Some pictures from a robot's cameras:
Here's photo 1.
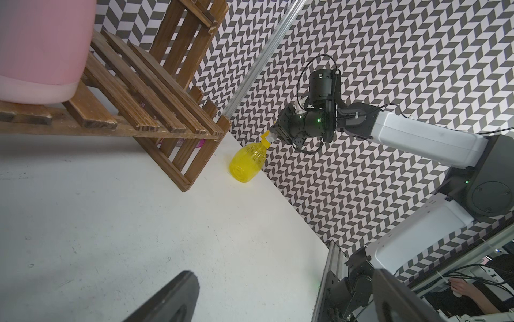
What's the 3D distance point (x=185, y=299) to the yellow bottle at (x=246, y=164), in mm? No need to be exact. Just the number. 448
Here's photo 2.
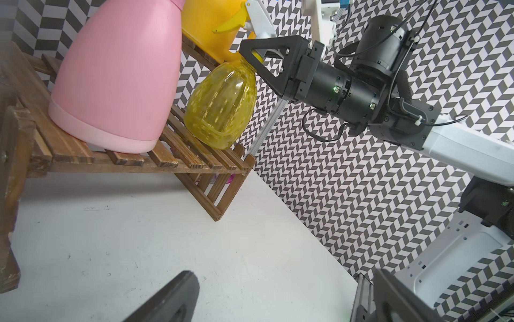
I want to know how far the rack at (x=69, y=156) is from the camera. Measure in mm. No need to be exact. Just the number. 135
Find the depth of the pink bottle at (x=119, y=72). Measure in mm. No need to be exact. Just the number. 149
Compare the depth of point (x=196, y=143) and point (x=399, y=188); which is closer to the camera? point (x=196, y=143)
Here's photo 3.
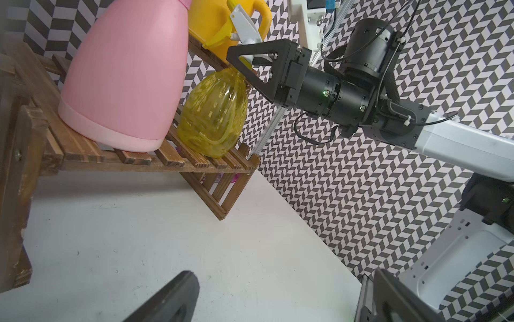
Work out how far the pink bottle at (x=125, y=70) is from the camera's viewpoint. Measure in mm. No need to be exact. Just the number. 149
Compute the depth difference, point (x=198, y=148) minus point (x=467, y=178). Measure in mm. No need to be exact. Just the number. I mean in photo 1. 146
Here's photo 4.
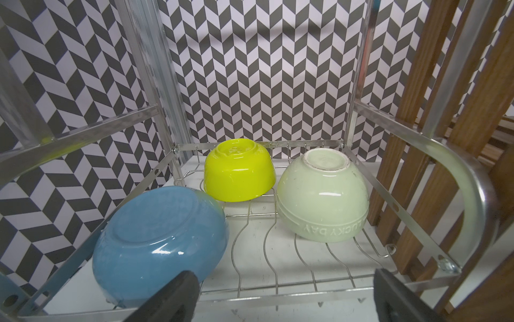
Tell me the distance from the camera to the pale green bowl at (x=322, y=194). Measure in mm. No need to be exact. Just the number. 191
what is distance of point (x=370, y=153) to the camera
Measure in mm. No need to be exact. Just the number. 479
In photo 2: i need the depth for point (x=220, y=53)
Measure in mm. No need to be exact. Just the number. 300
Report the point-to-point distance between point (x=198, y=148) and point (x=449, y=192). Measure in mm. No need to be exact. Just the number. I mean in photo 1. 521
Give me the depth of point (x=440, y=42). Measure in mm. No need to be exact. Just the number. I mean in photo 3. 609
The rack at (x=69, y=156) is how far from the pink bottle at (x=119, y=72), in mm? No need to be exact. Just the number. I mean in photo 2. 72
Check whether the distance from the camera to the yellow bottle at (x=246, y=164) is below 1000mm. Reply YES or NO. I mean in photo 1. YES.
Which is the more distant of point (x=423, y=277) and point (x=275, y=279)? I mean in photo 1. point (x=423, y=277)
